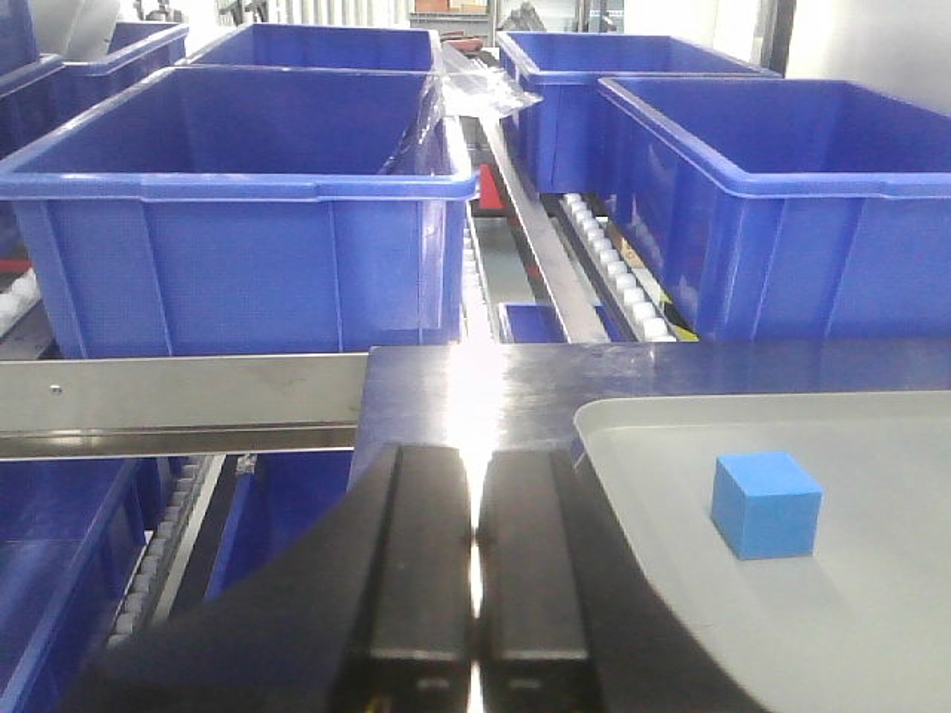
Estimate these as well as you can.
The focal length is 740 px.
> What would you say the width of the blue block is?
~0.047 metres
